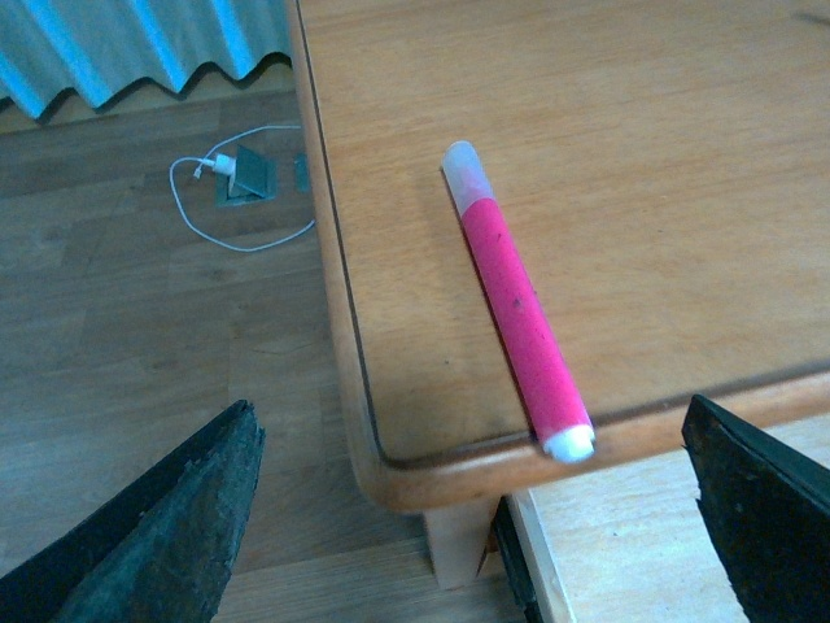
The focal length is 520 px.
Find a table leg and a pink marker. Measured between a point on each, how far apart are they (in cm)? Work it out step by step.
Table leg: at (457, 528), depth ≈ 27.3 cm
Pink marker: at (560, 421), depth ≈ 14.7 cm
Gap across the image ≈ 8.4 cm
Depth gap = 27.3 - 14.7 = 12.6 cm
Distance = √(gap across the image² + depth gap²) = √(8.4² + 12.6²) = 15.1 cm
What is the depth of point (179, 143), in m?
1.072
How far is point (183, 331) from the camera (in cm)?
82.0
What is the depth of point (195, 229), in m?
0.941
